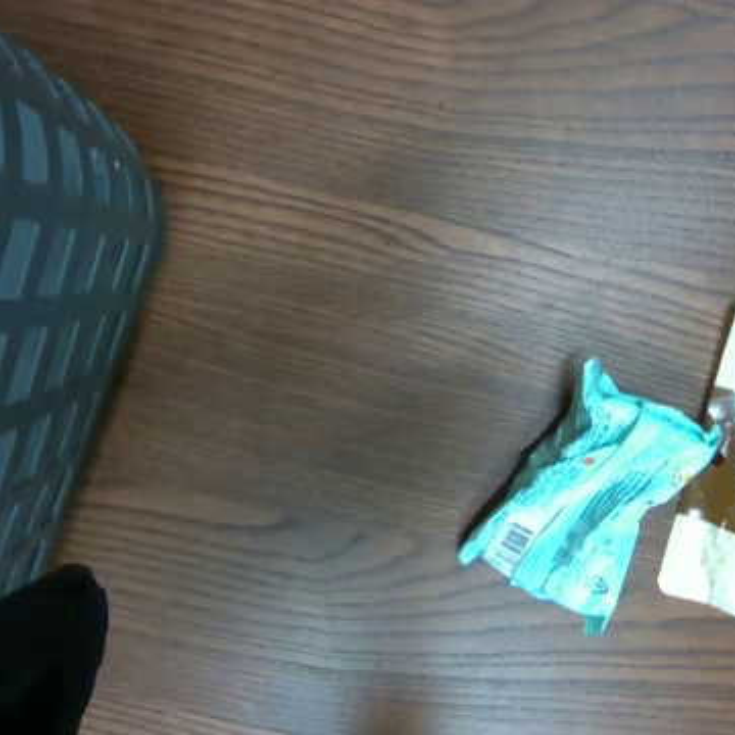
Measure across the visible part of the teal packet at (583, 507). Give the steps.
True size ~ 11.2 cm
Opposite edges: (530, 593), (651, 401)
Size in pixels = sqrt((651 - 530)**2 + (593 - 401)**2) = 227 px
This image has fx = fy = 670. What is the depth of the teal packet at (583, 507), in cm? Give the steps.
Distance = focal length * true size / size in pixels = 670 * 11.2 / 227 = 33.1 cm
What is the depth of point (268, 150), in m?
0.320
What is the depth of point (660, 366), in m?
0.334
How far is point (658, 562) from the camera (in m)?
0.347
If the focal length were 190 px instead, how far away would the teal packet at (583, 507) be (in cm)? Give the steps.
Distance = focal length * true size / size in pixels = 190 * 11.2 / 227 = 9.4 cm
